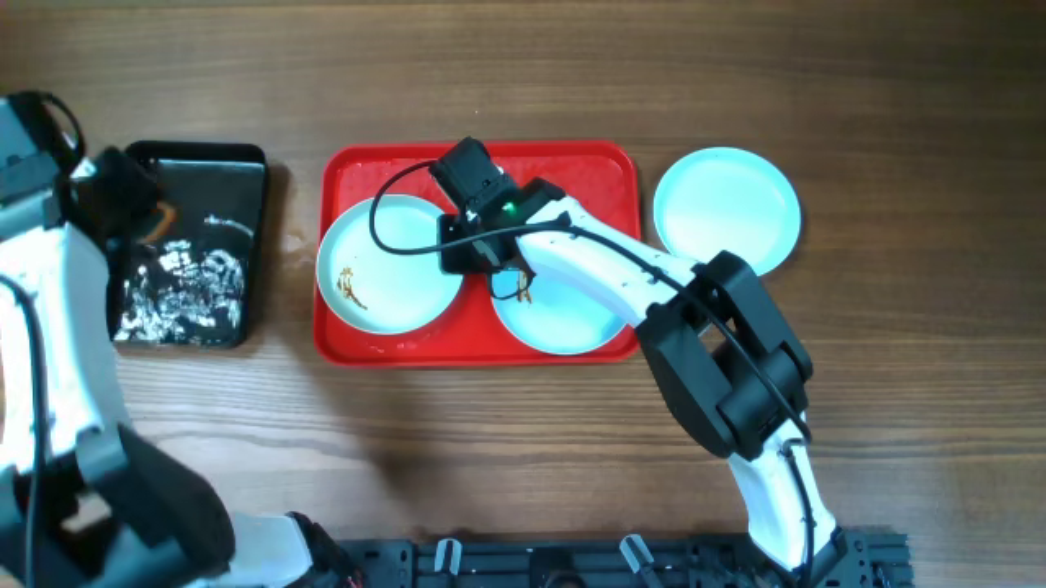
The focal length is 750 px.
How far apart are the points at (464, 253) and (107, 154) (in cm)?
35.5
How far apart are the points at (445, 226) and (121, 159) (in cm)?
32.3
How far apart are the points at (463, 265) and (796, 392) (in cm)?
40.9
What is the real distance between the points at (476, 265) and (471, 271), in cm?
2.0
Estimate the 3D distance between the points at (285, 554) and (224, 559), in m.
0.160
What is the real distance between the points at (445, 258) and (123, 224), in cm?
31.7
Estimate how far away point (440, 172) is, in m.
0.726
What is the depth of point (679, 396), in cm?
52.8
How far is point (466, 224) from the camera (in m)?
0.795
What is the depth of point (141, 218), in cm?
71.0
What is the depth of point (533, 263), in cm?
65.8
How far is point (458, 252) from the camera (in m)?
0.822
